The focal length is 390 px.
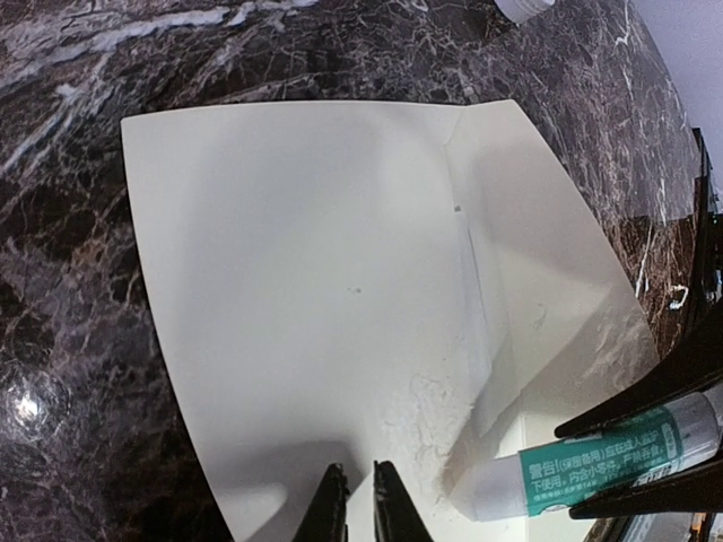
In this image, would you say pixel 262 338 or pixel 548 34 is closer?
pixel 262 338

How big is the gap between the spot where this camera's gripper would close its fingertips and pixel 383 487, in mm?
17

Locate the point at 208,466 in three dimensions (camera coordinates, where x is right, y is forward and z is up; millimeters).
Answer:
(-34, 80, -46)

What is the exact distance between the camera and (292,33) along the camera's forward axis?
3.81 inches

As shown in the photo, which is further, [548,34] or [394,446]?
[548,34]

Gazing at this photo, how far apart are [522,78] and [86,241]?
17.4 cm

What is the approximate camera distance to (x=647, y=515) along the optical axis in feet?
0.731

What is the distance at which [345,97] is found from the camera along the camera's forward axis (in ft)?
0.340

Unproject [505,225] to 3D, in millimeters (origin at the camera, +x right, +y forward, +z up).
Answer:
(54, 129, 17)

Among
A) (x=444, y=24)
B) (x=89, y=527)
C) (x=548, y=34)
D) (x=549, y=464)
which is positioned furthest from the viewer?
(x=548, y=34)

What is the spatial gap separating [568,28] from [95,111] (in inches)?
9.95

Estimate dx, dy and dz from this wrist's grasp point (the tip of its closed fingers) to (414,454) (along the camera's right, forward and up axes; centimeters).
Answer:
(1.6, 1.4, 0.0)

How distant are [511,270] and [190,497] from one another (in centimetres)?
12.2

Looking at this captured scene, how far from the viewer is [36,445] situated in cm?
6.1

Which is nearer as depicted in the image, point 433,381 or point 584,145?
point 433,381

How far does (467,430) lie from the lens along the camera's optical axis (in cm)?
11.7

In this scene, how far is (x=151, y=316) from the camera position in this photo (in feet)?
0.255

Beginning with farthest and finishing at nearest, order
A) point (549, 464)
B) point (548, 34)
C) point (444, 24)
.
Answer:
1. point (548, 34)
2. point (444, 24)
3. point (549, 464)

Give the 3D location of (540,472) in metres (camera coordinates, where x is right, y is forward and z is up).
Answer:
(0.056, 0.095, -0.059)

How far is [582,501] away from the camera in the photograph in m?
0.088

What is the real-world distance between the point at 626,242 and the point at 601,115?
77 mm

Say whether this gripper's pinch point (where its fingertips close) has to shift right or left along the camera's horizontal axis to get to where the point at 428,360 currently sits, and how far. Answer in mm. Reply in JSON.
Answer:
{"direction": "right", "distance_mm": 20}

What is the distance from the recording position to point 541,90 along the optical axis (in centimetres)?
15.5

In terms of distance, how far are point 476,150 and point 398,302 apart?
62 mm

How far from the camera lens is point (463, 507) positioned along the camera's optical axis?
105 mm

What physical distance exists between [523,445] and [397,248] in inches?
3.70

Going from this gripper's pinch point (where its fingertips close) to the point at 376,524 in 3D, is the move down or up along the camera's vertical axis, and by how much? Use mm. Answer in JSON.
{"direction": "down", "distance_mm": 21}
